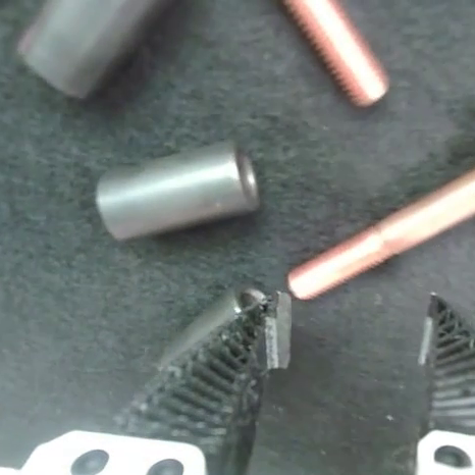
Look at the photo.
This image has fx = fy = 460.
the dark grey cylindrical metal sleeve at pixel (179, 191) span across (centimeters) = 1.8
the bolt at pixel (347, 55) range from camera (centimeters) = 10.8
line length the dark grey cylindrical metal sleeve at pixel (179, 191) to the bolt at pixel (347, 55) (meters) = 0.052
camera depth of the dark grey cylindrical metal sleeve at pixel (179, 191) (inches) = 4.6
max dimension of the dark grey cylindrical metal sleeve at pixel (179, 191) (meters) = 0.041
